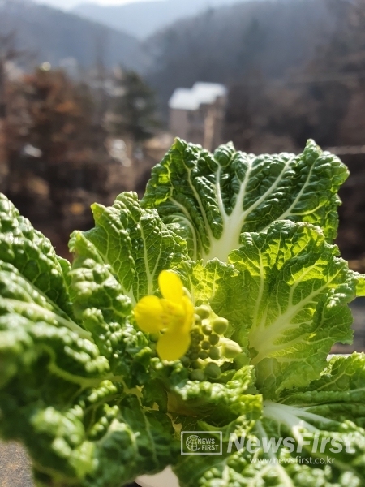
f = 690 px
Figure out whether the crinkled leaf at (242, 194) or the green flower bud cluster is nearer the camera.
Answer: The green flower bud cluster
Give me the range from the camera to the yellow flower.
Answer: About 0.135 meters
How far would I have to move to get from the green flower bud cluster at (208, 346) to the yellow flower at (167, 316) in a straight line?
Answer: About 0.016 meters
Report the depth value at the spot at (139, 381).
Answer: About 0.137 meters
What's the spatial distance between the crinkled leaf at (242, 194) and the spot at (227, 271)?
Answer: About 0.033 meters
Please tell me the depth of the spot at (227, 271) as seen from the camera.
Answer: About 0.158 meters
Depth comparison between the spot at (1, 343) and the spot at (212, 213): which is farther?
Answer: The spot at (212, 213)
